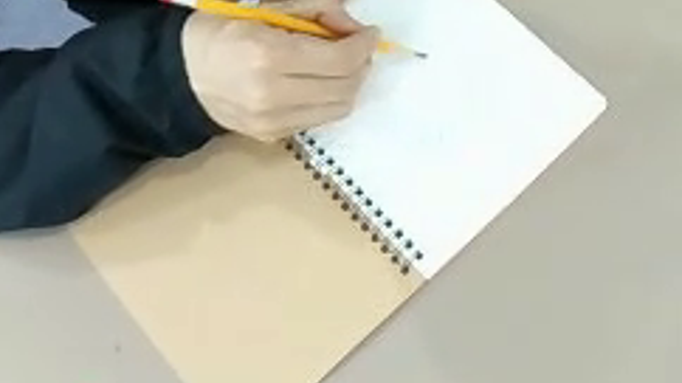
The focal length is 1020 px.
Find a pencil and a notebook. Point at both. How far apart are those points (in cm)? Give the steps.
Pencil: at (229, 12), depth ≈ 52.3 cm
Notebook: at (255, 257), depth ≈ 57.0 cm
Difference across the image ≈ 13.5 cm
Depth difference = 57.0 − 52.3 = 4.7 cm
Distance = √(difference across the image² + depth difference²) = √(13.5² + 4.7²) = 14.3 cm
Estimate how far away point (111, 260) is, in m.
0.593
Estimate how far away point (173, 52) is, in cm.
54.5
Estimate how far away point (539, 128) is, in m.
0.552
